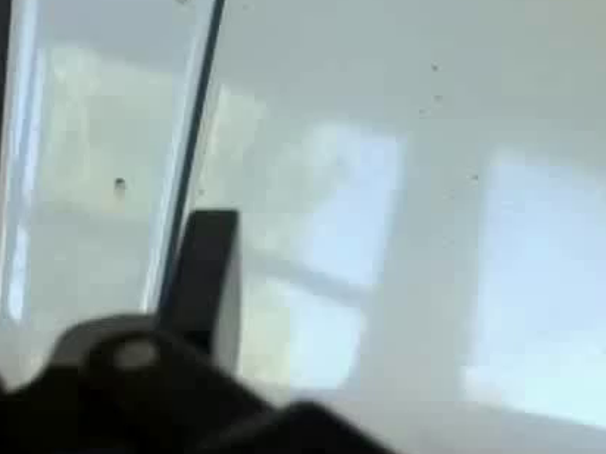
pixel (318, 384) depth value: 56.8 centimeters
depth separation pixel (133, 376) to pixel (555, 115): 34.2 centimeters
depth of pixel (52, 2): 45.5 centimeters
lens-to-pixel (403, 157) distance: 47.7 centimeters
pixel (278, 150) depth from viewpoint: 48.4 centimeters
